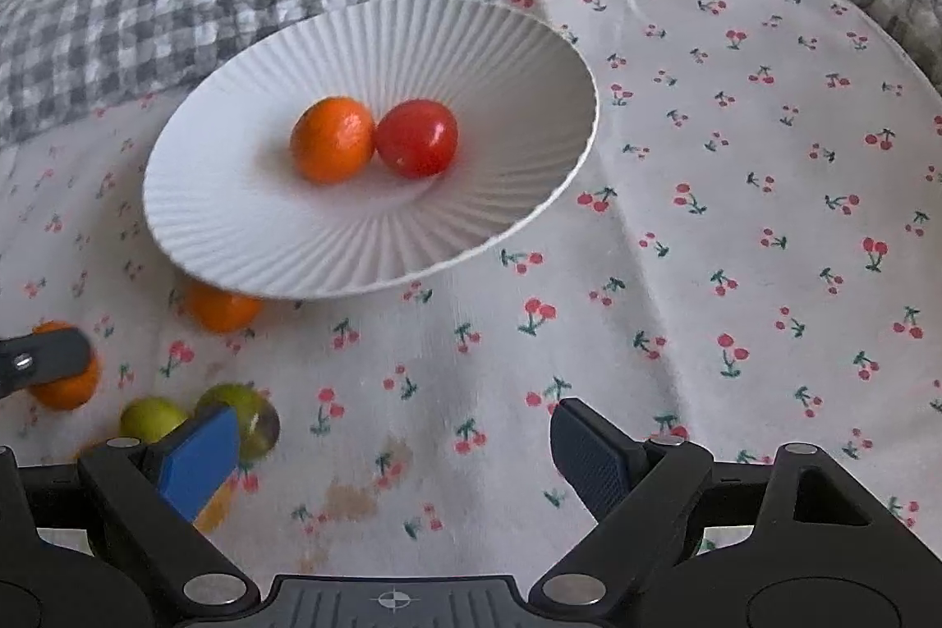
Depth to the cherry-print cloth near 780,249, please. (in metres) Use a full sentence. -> The estimated depth of the cherry-print cloth near 780,249 from the camera is 0.221 metres.
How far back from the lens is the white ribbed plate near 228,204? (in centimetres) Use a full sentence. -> Looking through the camera, the white ribbed plate near 228,204 is about 28.0 centimetres away.
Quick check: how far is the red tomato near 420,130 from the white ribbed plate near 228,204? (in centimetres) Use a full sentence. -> A straight line from the red tomato near 420,130 to the white ribbed plate near 228,204 would be 9.5 centimetres long.
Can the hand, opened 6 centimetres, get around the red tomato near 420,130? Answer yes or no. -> yes
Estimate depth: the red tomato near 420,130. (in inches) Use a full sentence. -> The red tomato near 420,130 appears at a camera distance of 10.7 inches.
